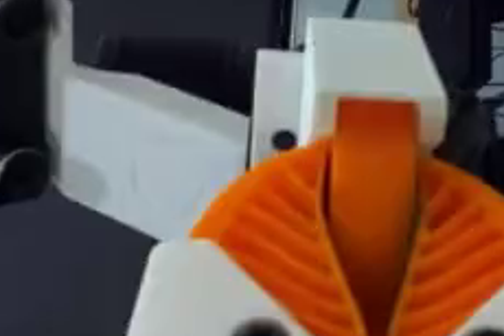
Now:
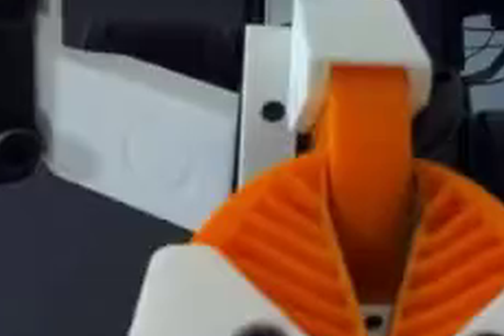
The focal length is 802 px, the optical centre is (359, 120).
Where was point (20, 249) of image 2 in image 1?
[43, 231]
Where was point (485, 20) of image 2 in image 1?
out of view
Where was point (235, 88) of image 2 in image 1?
[247, 113]
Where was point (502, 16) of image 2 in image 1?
out of view
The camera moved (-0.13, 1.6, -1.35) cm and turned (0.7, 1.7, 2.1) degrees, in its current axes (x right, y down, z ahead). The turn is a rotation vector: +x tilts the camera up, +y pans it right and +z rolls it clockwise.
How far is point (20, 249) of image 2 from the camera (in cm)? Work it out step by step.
Match in image 1: (43, 231)
Lens distortion: small
With the camera's turn undone = (43, 231) rotated by (-0.7, -1.7, -2.1) degrees = (19, 255)
Parallax in y = 255 - 249 = 6 px, too small to triangulate
Depth by eye ~ 235.3 cm
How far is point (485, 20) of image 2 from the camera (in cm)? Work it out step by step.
Match in image 1: out of view, so can't triangulate
Depth by eye ~ 104.1 cm
